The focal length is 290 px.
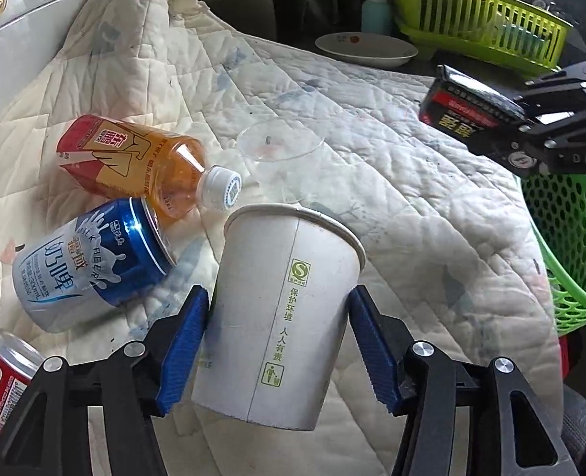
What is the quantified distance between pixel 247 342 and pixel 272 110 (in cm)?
29.2

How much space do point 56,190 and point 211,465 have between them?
0.286m

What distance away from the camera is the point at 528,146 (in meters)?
0.138

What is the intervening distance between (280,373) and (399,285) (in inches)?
4.57

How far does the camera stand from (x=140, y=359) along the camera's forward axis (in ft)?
0.221

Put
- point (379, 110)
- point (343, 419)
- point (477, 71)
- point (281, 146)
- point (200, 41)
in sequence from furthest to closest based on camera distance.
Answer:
point (477, 71)
point (200, 41)
point (379, 110)
point (281, 146)
point (343, 419)

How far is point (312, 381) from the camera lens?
95 millimetres

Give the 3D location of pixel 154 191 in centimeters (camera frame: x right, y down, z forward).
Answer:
(-9.6, -3.1, 18.8)

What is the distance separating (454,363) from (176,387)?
79 mm

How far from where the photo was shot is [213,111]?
12.92 inches

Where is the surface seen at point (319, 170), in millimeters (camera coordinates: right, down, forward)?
(23, -57, 249)

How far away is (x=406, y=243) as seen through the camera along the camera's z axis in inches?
7.78

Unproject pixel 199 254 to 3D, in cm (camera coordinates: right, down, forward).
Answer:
(-6.6, 1.2, 20.3)

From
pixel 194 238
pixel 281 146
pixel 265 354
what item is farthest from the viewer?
pixel 281 146

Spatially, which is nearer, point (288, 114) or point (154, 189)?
point (154, 189)

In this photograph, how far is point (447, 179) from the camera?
23.3 centimetres

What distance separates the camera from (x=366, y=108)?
1.026 feet

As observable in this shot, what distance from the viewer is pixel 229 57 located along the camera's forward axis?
35.5 cm

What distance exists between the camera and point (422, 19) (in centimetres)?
38.7

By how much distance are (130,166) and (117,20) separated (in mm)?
210

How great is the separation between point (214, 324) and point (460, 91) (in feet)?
0.618

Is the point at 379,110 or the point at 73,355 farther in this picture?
the point at 379,110
